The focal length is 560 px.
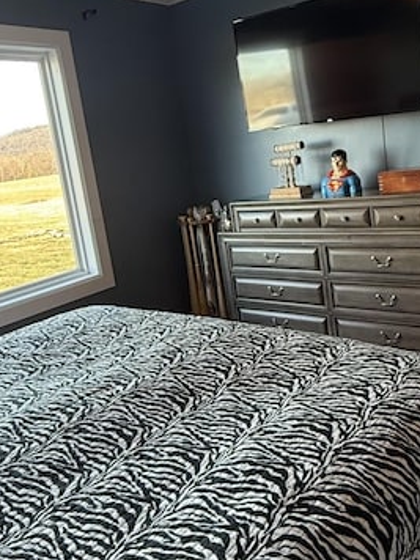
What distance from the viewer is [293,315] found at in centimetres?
337

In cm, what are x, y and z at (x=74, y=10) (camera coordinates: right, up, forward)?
(-83, 170, 342)

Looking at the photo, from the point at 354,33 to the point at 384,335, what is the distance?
1.65 meters

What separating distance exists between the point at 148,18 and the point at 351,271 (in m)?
2.34

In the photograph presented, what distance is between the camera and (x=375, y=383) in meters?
1.43

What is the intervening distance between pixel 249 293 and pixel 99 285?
37.7 inches

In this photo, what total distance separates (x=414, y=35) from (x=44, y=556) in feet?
8.90

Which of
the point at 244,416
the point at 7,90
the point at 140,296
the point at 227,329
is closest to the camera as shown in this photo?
the point at 244,416

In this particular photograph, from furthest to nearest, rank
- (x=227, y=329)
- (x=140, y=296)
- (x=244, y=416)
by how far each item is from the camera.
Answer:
(x=140, y=296) > (x=227, y=329) > (x=244, y=416)

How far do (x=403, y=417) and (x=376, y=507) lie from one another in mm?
265

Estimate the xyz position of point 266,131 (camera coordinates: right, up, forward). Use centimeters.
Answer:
(40, 103, 368)

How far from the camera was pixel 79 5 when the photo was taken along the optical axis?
11.3 feet

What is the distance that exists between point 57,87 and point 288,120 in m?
1.44

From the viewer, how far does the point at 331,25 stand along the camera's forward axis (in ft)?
9.57

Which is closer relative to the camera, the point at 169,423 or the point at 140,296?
the point at 169,423

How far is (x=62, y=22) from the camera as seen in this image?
3.37 metres

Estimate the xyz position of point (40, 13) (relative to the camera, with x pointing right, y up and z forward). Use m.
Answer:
(-0.99, 1.60, 3.27)

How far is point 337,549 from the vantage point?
972 mm

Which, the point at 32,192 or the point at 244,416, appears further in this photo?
the point at 32,192

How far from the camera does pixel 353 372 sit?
1.52 meters

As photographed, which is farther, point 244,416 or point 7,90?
point 7,90

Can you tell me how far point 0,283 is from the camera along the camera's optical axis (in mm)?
3372

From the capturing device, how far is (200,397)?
156cm
